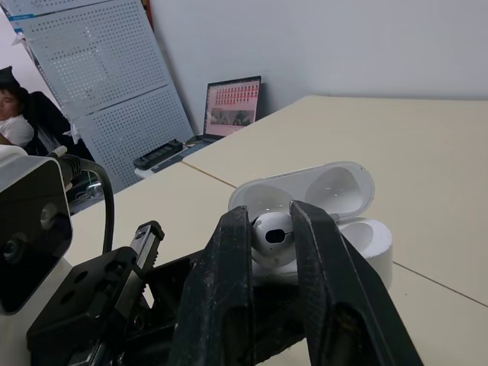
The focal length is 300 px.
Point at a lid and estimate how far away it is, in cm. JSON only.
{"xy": [339, 187], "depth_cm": 11.8}
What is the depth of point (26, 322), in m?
0.099
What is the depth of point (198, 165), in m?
0.624
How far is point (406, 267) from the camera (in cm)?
26.1
